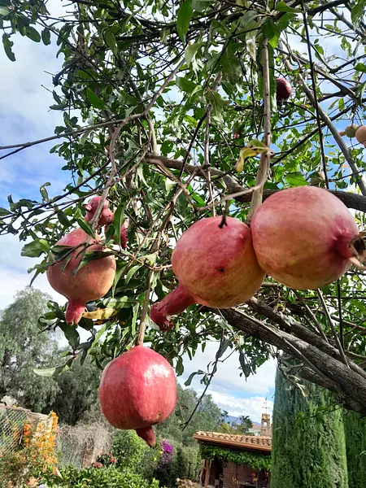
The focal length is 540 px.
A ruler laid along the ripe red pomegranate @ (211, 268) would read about 119 millimeters.
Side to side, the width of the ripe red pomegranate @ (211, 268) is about 81 millimeters.
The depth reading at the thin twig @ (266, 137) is 492 millimeters.
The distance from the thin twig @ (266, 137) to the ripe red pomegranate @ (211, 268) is 130 millimeters.
